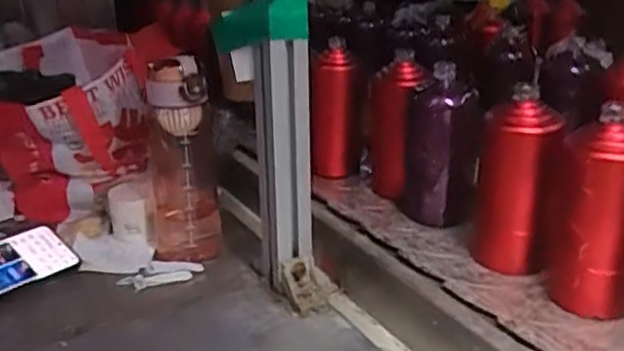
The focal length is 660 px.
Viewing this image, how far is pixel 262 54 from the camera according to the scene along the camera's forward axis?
2.053ft

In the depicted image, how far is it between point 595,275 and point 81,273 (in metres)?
0.53

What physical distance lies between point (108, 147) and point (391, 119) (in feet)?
1.23

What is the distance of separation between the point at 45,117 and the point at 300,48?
0.35m

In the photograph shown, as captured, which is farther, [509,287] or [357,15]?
[357,15]

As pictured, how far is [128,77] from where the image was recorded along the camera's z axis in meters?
0.83

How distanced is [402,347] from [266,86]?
0.29m

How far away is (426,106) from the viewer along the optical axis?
0.78m

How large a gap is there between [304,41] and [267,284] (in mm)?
257

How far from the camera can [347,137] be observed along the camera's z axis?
0.96 meters

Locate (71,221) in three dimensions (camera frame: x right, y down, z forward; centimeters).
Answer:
(-30.8, 5.9, 84.8)

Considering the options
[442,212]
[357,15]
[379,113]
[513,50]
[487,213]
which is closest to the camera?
[487,213]

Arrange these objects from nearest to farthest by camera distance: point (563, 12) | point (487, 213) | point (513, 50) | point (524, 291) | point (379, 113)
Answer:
point (524, 291) < point (487, 213) < point (379, 113) < point (513, 50) < point (563, 12)

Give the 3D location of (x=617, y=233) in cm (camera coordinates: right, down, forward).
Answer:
(27.0, 5.1, 58.8)

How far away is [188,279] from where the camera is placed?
2.403 ft

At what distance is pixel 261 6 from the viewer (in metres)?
0.60

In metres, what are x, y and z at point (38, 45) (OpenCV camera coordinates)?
(-0.378, -0.181, 0.918)

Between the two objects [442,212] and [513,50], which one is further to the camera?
[513,50]

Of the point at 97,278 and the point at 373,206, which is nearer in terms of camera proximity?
the point at 97,278

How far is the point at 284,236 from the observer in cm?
69.0

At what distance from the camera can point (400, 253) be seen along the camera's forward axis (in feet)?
2.39

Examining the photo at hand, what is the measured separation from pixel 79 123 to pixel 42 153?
0.07 metres

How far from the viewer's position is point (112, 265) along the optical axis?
74.7 centimetres
